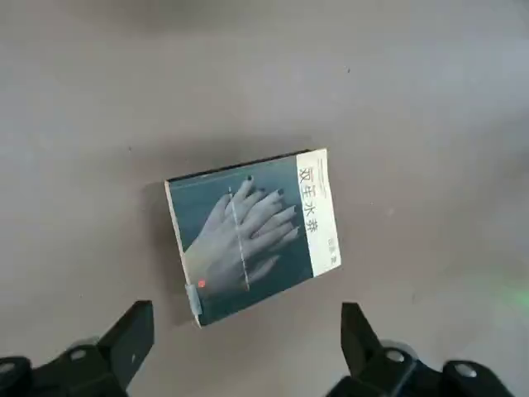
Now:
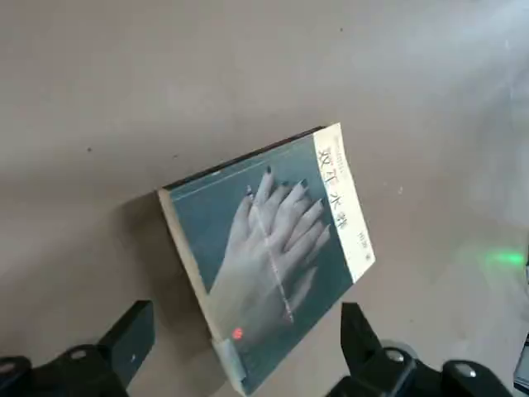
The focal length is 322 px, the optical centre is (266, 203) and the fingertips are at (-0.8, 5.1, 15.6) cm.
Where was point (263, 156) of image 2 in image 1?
[246, 168]
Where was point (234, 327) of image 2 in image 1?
[200, 278]
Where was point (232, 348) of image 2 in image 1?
[195, 292]
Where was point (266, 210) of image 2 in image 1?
[241, 206]
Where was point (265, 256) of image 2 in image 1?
[234, 238]
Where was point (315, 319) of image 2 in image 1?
[270, 293]
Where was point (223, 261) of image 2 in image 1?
[199, 234]
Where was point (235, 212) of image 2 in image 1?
[215, 204]
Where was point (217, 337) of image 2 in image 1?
[188, 282]
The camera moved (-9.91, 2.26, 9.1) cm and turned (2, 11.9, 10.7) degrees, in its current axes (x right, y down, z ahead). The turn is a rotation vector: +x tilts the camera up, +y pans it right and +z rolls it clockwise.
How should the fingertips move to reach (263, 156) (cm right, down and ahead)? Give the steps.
In image 1: (246, 168)
Lens distortion: small
Without the rotation = (246, 168) rotated by (-2, -11.9, -10.7) degrees = (172, 189)
Parallax in x = 172 − 263 = -91 px
Pixels from centre = 172 − 266 = -94 px
Depth = (focal length × move right − pixels from centre × move ahead) ÷ parallax = (322 × (-9.91) − (-94) × 9.1) ÷ (-91) = (-3191.02 − (-855.4)) ÷ (-91) = -2335.62 ÷ (-91) = 25.7 cm
Right of the camera = (x − centre x) × depth ÷ focal length = (263 − 266) × 25.7 ÷ 322 = -0.2 cm
Down from the camera = (y − centre y) × depth ÷ focal length = (156 − 203) × 25.7 ÷ 322 = -3.8 cm
From the fingertips = (right, down, depth) − fingertips = (-0.2, -3.8, 25.7) − (-0.8, 5.1, 15.6) = (0.6, -8.9, 10.1) cm
Would closing now pinch that exact spot? no
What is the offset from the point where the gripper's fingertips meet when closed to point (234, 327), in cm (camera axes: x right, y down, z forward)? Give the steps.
In image 1: (200, 278)
Lens distortion: small
Without the rotation = (200, 278) rotated by (-2, -11.9, -10.7) degrees = (143, 313)
Parallax in x = 143 − 234 = -91 px
Pixels from centre = 143 − 266 = -123 px
Depth = (focal length × move right − pixels from centre × move ahead) ÷ parallax = (322 × (-9.91) − (-123) × 9.1) ÷ (-91) = (-3191.02 − (-1119.3)) ÷ (-91) = -2071.72 ÷ (-91) = 22.8 cm
Right of the camera = (x − centre x) × depth ÷ focal length = (234 − 266) × 22.8 ÷ 322 = -2.3 cm
Down from the camera = (y − centre y) × depth ÷ focal length = (327 − 203) × 22.8 ÷ 322 = 8.8 cm
From the fingertips = (right, down, depth) − fingertips = (-2.3, 8.8, 22.8) − (-0.8, 5.1, 15.6) = (-1.5, 3.7, 7.2) cm
Would closing now pinch that exact spot? no
